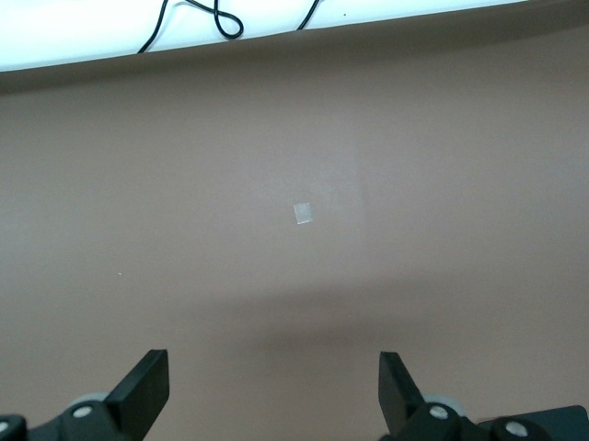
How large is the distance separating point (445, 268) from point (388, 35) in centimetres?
36.7

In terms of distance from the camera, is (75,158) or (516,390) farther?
(75,158)

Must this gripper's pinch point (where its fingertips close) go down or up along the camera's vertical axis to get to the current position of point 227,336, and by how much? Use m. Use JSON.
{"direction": "down", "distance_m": 0.112}

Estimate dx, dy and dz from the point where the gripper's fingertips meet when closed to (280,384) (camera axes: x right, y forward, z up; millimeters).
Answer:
(-16, 381, -184)

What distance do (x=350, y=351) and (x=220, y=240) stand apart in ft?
0.857

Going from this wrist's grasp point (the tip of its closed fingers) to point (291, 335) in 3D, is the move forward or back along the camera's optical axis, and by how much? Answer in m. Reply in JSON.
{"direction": "forward", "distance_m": 0.381}

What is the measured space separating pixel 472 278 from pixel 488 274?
0.024 metres

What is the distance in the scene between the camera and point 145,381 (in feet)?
0.422

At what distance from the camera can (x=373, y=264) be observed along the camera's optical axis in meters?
0.540

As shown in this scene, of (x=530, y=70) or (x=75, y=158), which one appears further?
(x=75, y=158)

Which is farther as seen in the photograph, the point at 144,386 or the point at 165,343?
the point at 165,343

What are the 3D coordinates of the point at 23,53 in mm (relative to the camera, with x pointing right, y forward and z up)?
(-437, 565, 273)

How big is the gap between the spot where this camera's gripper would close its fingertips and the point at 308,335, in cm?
39.6

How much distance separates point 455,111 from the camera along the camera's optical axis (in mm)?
535

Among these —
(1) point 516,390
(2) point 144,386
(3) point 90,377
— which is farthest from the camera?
(3) point 90,377

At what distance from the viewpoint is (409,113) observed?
0.539 m

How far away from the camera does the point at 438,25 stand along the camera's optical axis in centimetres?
54.1

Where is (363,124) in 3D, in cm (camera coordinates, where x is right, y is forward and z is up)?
(10.1, 54.2, 15.3)

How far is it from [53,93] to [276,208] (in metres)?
0.407

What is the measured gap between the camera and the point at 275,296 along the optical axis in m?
0.547

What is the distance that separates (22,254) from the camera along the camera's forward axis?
57.0 centimetres

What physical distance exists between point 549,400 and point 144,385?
2.035ft

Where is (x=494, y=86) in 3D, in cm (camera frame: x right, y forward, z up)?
(29.7, 53.3, 20.8)

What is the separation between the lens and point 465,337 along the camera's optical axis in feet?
1.745

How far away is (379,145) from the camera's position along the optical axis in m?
0.541

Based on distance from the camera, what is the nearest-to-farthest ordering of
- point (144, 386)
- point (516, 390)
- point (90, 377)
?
1. point (144, 386)
2. point (516, 390)
3. point (90, 377)

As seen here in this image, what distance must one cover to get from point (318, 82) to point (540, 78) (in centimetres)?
33.1
